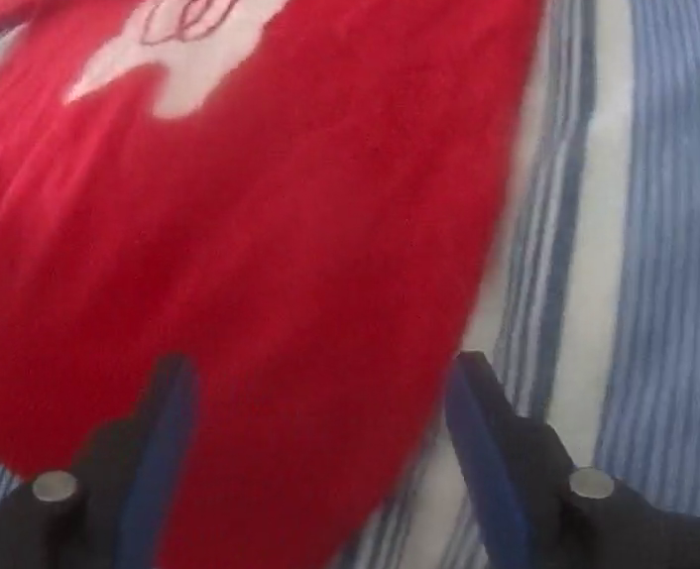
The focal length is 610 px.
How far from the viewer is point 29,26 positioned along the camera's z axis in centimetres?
36.3

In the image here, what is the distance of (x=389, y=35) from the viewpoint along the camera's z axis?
0.222 meters

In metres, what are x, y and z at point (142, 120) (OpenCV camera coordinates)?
(-0.087, -0.068, 0.239)

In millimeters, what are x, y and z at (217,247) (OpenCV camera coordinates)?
(-42, -11, 191)

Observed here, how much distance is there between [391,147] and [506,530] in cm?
13.6

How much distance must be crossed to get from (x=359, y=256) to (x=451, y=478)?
0.222 feet

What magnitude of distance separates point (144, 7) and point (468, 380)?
0.300 metres

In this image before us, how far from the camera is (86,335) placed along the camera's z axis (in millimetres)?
191

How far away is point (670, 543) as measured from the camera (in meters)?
0.073

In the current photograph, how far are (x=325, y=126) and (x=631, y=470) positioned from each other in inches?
5.73

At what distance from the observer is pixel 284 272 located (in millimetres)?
179

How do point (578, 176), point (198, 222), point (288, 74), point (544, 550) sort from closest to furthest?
point (544, 550) → point (578, 176) → point (198, 222) → point (288, 74)

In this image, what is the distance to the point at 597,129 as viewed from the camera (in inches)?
6.92

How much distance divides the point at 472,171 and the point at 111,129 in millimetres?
157

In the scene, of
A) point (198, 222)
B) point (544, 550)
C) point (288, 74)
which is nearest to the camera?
point (544, 550)

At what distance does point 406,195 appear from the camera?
0.181 meters

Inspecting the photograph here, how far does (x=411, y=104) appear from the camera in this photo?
0.199m

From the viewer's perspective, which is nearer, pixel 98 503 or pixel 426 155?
pixel 98 503

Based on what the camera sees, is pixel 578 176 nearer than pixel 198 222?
Yes

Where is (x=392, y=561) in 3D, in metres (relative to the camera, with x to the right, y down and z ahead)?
(0.011, 0.068, 0.138)

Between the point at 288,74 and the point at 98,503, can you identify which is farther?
the point at 288,74

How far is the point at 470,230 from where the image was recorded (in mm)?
170

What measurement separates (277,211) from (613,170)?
0.105m
